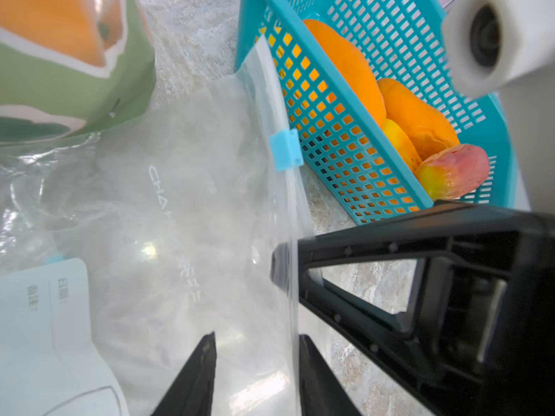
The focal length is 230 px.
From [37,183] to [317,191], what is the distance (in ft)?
0.81

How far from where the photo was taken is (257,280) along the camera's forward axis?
0.21m

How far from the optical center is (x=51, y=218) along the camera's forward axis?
147 millimetres

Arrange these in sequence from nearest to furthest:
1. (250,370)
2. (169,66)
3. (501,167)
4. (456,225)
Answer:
(456,225), (250,370), (169,66), (501,167)

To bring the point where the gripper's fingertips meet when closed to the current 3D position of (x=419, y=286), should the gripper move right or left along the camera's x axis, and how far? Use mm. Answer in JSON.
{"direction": "right", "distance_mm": 61}

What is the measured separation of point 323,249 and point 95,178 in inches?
6.86

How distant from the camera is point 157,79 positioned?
0.21m

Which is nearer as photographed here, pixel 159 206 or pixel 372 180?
pixel 159 206

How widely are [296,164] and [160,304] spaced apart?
0.476 feet

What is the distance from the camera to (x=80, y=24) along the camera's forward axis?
72mm

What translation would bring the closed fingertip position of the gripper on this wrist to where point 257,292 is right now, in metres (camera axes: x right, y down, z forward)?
(-0.011, 0.021, 0.118)

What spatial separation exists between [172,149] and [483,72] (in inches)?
7.85

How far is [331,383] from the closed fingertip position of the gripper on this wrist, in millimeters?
36

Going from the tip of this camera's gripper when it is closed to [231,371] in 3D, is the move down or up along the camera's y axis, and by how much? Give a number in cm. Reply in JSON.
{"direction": "down", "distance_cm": 7.4}

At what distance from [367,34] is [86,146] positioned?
38.0cm

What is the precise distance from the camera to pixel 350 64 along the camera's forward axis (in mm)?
265

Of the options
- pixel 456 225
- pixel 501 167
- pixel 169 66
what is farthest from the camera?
pixel 501 167

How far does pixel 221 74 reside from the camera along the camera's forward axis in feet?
0.81

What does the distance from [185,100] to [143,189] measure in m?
0.09

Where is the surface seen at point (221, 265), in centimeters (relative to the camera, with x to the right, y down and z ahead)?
(-5.0, 4.7, 20.0)

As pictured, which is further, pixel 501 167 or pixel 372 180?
pixel 501 167

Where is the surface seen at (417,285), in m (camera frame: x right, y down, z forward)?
(0.052, 0.028, 0.093)

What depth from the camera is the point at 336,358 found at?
240mm

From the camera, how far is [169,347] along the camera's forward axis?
0.17 meters

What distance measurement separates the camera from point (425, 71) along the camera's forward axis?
351 mm

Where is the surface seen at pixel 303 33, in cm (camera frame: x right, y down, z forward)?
(1.7, -10.9, 16.0)

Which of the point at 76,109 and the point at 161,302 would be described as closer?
the point at 76,109
